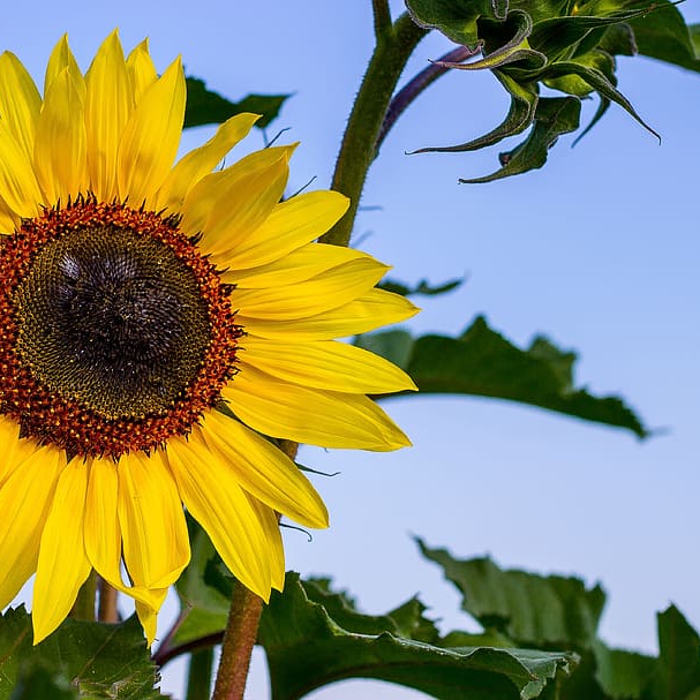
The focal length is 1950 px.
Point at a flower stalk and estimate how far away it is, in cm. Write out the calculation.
Pixel: (370, 117)
Opposite edges: (329, 241), (405, 13)
Apparent span = √((405 - 329)² + (241 - 13)²) = 240 px
Physical span ≈ 7.3 cm
Distance from the camera = focal length × physical span / apparent span = 1950 × 7.3 / 240 = 59.3 cm
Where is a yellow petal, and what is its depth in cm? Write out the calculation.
Pixel: (61, 552)
Opposite edges: (38, 642), (77, 458)
Apparent span = √((77 - 38)² + (642 - 458)²) = 188 px
Physical span ≈ 5.4 cm
Distance from the camera = focal length × physical span / apparent span = 1950 × 5.4 / 188 = 56.0 cm
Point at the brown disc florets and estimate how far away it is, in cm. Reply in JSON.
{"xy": [104, 329], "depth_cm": 57.7}
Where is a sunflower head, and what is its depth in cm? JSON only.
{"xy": [96, 341], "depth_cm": 58.0}
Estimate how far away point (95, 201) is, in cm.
57.7
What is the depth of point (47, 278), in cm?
57.5
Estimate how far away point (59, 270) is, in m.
0.575
